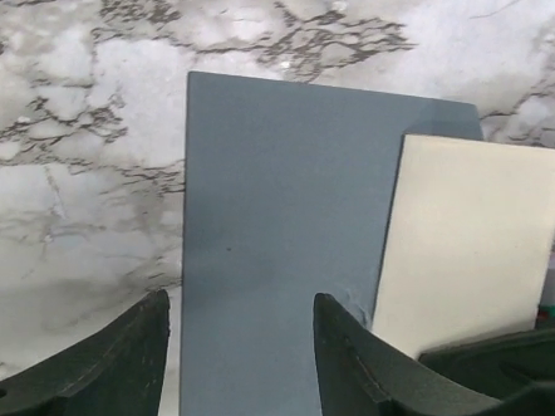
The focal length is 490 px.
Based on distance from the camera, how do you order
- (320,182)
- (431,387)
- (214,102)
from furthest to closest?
(320,182) → (214,102) → (431,387)

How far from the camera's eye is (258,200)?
18.9 centimetres

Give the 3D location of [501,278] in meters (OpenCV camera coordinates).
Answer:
(0.094, 0.030, 0.208)

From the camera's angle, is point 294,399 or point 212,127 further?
point 294,399

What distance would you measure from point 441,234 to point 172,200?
0.374 ft

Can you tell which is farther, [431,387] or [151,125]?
[151,125]

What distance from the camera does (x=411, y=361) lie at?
92 millimetres

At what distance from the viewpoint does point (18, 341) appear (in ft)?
0.522

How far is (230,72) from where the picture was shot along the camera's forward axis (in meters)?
0.178

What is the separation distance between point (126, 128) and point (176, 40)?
0.034 metres

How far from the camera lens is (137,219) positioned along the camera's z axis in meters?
0.171

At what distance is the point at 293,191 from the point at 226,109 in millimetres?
41

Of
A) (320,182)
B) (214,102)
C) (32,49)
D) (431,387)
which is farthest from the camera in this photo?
(320,182)

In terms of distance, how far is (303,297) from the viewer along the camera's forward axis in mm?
204

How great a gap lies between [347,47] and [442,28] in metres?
0.049

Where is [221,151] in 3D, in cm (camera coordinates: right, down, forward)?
(-2.0, -2.0, 18.0)

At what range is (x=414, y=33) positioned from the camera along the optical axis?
0.210m

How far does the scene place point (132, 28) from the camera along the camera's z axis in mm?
161

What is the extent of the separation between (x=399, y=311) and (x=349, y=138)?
8.0 cm

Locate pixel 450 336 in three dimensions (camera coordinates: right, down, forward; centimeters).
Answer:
(7.7, 5.7, 21.7)

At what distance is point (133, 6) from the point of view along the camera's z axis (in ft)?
0.526

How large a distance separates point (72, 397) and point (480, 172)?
0.176 m

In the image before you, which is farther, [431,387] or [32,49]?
[32,49]
